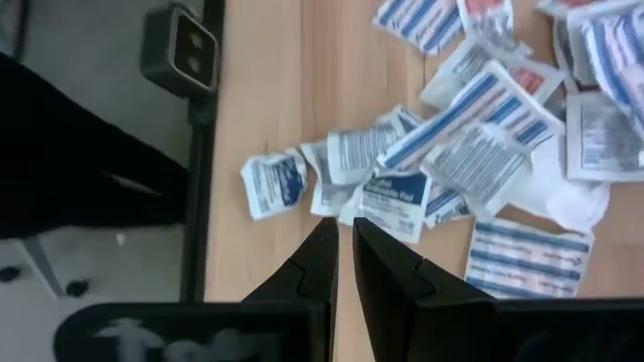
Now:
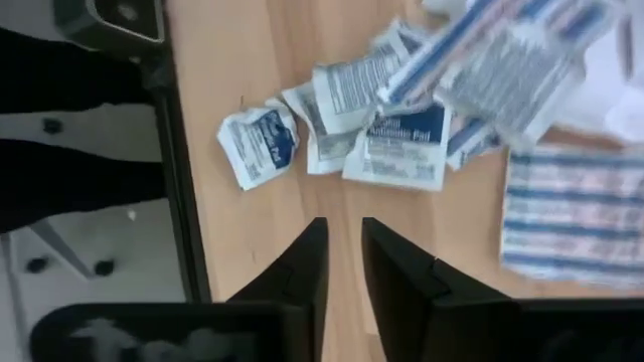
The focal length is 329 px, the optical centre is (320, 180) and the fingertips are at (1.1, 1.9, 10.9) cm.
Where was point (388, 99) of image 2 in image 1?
[384, 164]
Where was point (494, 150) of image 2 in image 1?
[463, 217]
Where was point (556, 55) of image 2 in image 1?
[513, 152]
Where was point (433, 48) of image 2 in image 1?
[423, 131]
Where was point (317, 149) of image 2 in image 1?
[321, 195]
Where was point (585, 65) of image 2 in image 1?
[531, 162]
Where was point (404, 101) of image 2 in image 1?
[396, 167]
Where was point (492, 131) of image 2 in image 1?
[462, 201]
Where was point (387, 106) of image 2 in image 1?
[383, 169]
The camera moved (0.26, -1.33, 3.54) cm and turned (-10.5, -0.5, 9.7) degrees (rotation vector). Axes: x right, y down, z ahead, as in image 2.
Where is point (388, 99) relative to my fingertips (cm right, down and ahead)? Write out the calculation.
Same point in image 1: (384, 164)
Lens distortion: small
With the camera's turn undone = (384, 164) rotated by (10.5, 0.5, -9.7) degrees = (380, 91)
Parallax in x = 380 - 388 = -8 px, too small to triangulate
Depth by eye: about 15.7 cm
Right of the camera = (x - centre x) * depth / focal length = (388 - 320) * 15.7 / 329 = 3.2 cm
Down from the camera = (y - centre y) * depth / focal length = (99 - 180) * 15.7 / 329 = -3.9 cm
From the fingertips = (right, down, depth) - fingertips = (3.2, -3.9, 15.7) - (1.1, 1.9, 10.9) = (2.1, -5.8, 4.8) cm
Between the fingers? no
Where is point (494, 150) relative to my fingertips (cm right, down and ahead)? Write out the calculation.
Same point in image 1: (463, 217)
Lens distortion: small
With the camera's turn undone = (463, 217) rotated by (10.5, 0.5, -9.7) degrees = (466, 132)
Parallax in x = 466 - 494 = -28 px
Pixels from centre = 466 - 320 = 146 px
Depth = (focal length * move right - pixels from centre * move ahead) / parallax = (329 * 0.26 - 146 * 3.54) / (-28) = (85.54 - 516.84) / (-28) = -431.3 / (-28) = 15.4 cm
Right of the camera = (x - centre x) * depth / focal length = (494 - 320) * 15.4 / 329 = 8.1 cm
Down from the camera = (y - centre y) * depth / focal length = (150 - 180) * 15.4 / 329 = -1.4 cm
From the fingertips = (right, down, depth) - fingertips = (8.1, -1.4, 15.4) - (1.1, 1.9, 10.9) = (7.0, -3.3, 4.5) cm
Between the fingers? no
